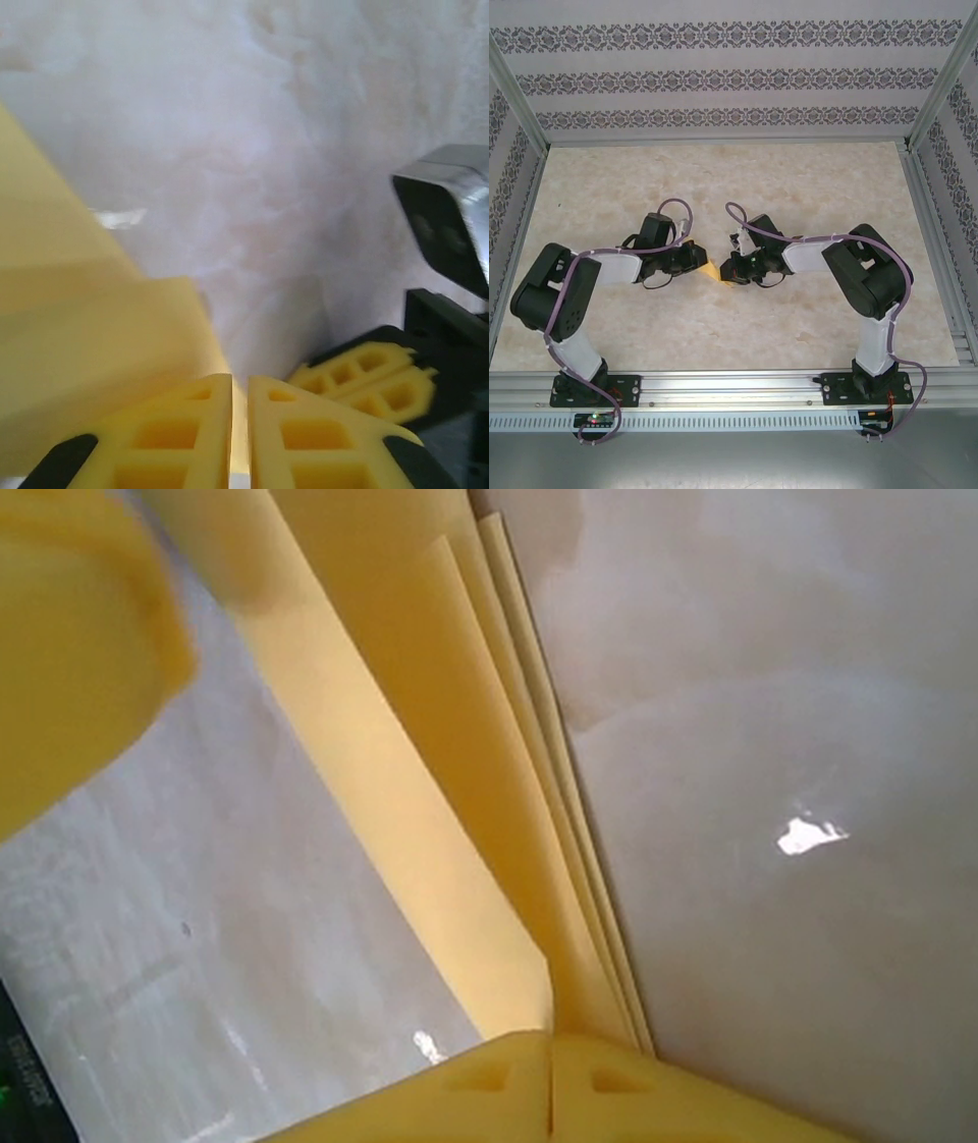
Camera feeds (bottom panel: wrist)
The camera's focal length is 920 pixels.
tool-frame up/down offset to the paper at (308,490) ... 6 centimeters up.
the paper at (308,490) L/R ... Left.
